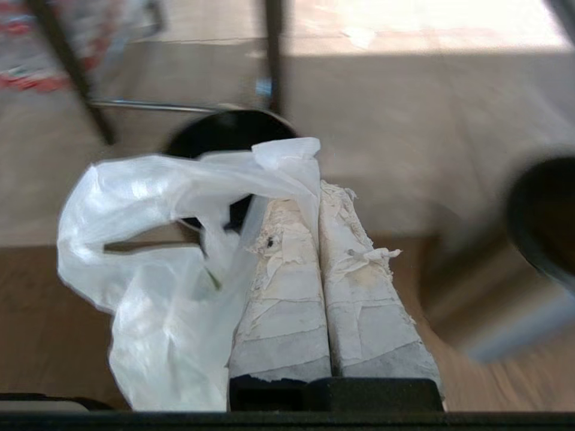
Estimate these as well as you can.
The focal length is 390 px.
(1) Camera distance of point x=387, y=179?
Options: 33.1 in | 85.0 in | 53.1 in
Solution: 33.1 in
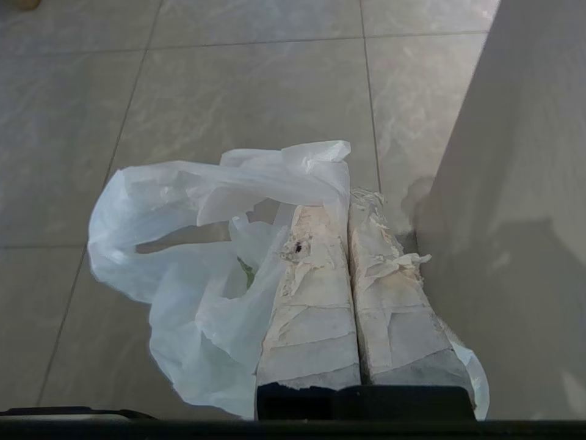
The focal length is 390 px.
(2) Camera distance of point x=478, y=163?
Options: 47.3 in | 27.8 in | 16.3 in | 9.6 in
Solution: 16.3 in
